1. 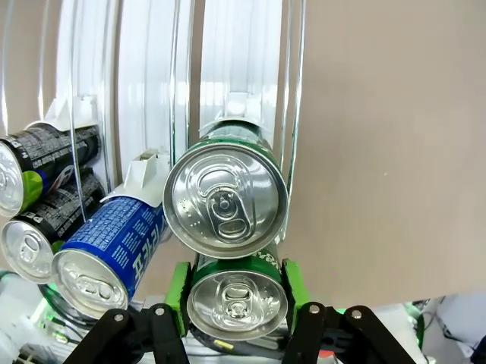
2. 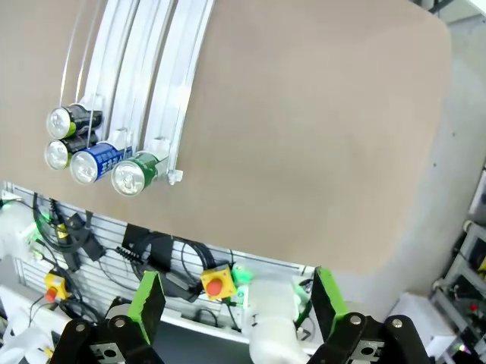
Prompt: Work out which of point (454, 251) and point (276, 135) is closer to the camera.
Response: point (276, 135)

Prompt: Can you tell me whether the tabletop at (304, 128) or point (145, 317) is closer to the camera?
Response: point (145, 317)

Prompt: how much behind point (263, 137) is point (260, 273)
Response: 251 millimeters

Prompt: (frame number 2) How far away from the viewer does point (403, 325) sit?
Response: 83 millimeters

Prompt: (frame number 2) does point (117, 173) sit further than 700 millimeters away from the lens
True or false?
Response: false

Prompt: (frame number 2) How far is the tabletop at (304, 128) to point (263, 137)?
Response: 75 millimeters

